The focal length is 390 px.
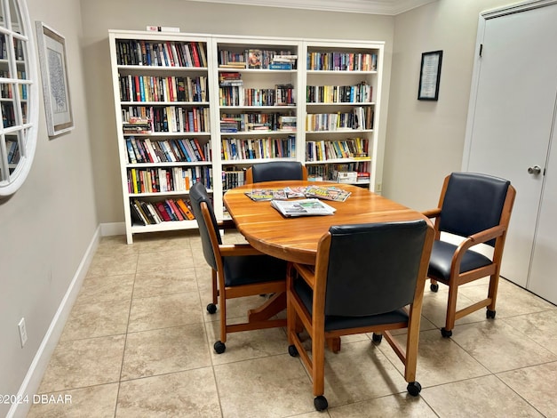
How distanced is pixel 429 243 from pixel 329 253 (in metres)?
0.48

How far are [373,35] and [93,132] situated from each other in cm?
333

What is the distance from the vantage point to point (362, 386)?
2.02 m

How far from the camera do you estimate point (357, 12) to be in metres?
4.52

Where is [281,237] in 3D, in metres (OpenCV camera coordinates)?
(0.01, 0.14, 1.93)

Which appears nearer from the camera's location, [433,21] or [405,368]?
[405,368]

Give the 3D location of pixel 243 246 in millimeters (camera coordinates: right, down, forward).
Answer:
(-194, 211, 2193)

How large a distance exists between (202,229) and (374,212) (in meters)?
1.03

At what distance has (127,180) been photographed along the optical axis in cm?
394

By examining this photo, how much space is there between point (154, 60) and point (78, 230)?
179cm

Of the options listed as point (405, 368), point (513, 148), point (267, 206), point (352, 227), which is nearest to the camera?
point (352, 227)

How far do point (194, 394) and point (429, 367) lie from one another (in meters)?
1.27

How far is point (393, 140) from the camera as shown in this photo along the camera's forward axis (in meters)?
4.80

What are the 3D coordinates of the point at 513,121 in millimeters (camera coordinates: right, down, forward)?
(1860, -691, 3100)

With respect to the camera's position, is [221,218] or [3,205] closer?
[3,205]

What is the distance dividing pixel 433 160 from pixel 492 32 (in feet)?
4.27

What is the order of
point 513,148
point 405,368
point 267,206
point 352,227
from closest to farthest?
point 352,227, point 405,368, point 267,206, point 513,148

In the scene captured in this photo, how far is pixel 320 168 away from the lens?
475 centimetres

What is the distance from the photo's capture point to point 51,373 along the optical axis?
6.86 ft

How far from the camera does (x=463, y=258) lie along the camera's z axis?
8.31ft

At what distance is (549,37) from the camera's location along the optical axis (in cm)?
280

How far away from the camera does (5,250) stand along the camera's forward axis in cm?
174

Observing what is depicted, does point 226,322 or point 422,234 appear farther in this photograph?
point 226,322
